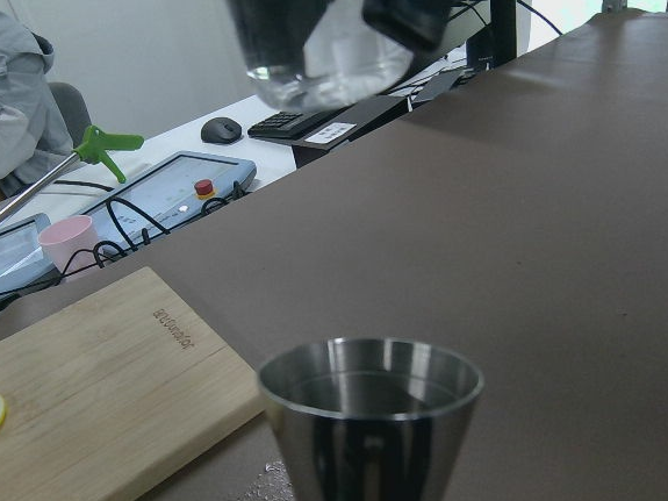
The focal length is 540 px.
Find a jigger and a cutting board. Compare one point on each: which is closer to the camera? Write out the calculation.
Jigger: at (396, 400), depth ≈ 18.8 cm
Cutting board: at (120, 386), depth ≈ 40.9 cm
Comparison: 18.8 < 40.9
Closer to the camera: jigger
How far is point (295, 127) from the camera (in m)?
1.089
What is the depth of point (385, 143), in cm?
73.8
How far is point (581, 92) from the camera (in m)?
0.750
